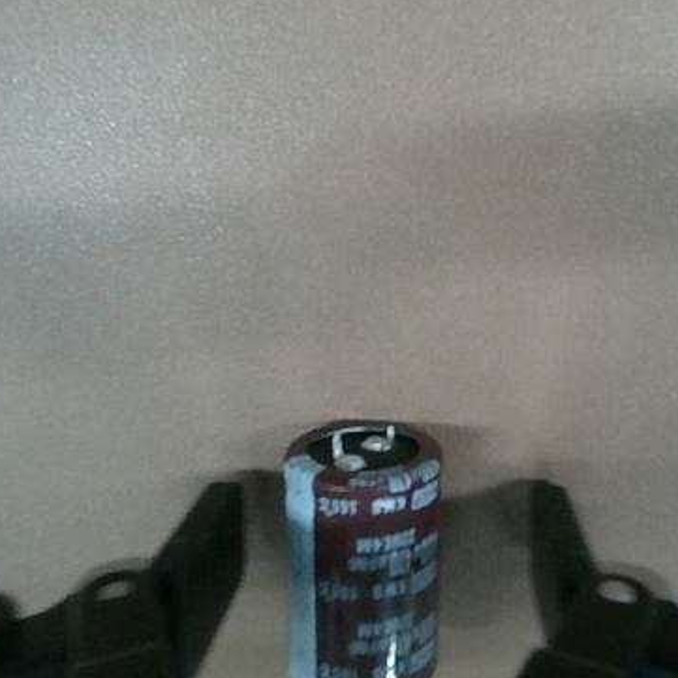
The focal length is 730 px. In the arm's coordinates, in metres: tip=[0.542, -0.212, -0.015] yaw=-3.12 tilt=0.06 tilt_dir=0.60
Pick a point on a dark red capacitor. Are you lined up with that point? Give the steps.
Dark red capacitor: pixel (367, 564)
Going straight down, the gripper lands at: (384, 542)
Error right in the picture ≈ 0.001 m
Error up in the picture ≈ 0.014 m (measured parallel to the ground, though from here the point appears below the landing spot)
Picture right, in the arm's axes = (cos(yaw), sin(yaw)) = (cos(-3.12), sin(-3.12)) = (-1.000, -0.022)
Picture up, in the arm's axes = (-sin(yaw), cos(yaw)) = (0.022, -1.000)
Move = error right · picture right + error up · picture up = 0.001 · (-1.000, -0.022) + 0.014 · (0.022, -1.000) = (-0.001, -0.014) m
Target = tip + move = (0.542, -0.212) + (-0.001, -0.014) = (0.541, -0.226) m
Distance to move = √((-0.001)² + (-0.014)²) = 0.014 m
Lined up (within 0.02 m)? 0.014 < 0.02, so yes
